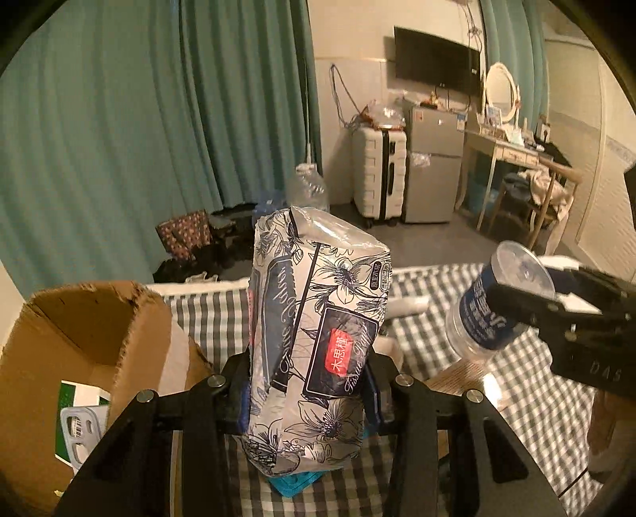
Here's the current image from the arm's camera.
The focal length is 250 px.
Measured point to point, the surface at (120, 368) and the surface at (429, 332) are 29 cm apart.
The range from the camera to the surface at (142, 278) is 99 cm.
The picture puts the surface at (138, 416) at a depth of 5 cm.
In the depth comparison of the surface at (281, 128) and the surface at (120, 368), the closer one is the surface at (120, 368).
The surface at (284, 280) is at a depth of 10 cm.
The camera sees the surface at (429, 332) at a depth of 26 cm.
